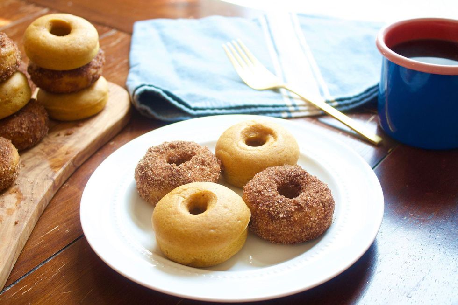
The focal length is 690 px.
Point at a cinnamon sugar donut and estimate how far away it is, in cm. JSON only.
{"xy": [289, 205], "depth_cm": 49.7}
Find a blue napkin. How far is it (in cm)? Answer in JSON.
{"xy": [277, 43], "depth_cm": 77.1}
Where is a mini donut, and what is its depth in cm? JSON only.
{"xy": [201, 224], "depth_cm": 47.7}
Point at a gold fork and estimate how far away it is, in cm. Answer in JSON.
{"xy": [274, 82], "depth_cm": 69.5}
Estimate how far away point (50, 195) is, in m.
0.561
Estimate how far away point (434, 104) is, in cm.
57.3
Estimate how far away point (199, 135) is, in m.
0.614
